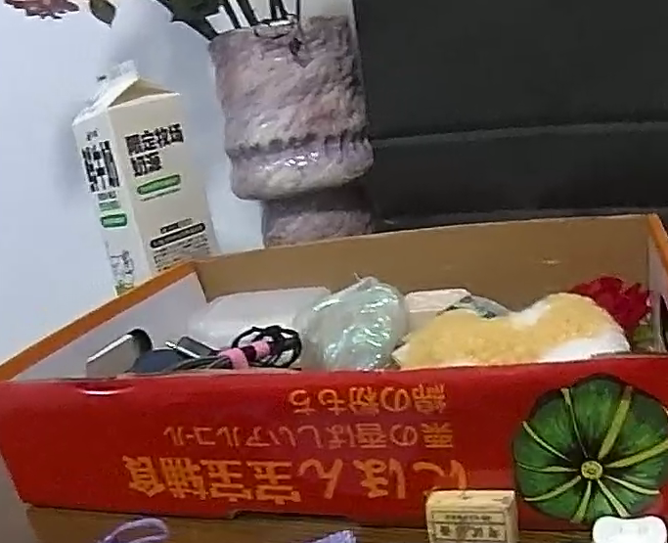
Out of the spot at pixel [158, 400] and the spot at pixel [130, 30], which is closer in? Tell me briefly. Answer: Should be the spot at pixel [158, 400].
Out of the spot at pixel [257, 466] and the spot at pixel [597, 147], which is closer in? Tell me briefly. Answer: Should be the spot at pixel [257, 466].
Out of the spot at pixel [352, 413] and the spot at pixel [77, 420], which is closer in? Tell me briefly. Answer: Should be the spot at pixel [352, 413].
